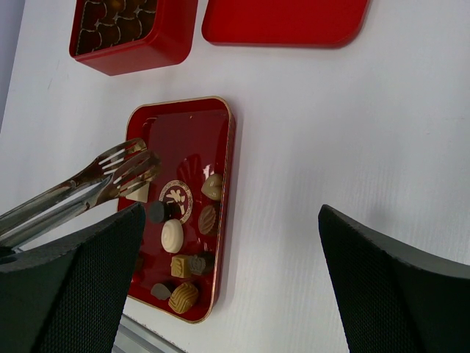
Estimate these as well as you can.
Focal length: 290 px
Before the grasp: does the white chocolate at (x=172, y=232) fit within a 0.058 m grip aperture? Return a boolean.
true
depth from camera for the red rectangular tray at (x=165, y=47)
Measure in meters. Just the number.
0.341
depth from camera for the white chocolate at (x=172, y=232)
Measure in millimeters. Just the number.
330
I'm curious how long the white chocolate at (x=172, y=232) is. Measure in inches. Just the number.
1.5
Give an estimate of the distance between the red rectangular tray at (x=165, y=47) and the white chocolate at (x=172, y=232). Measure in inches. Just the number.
8.6
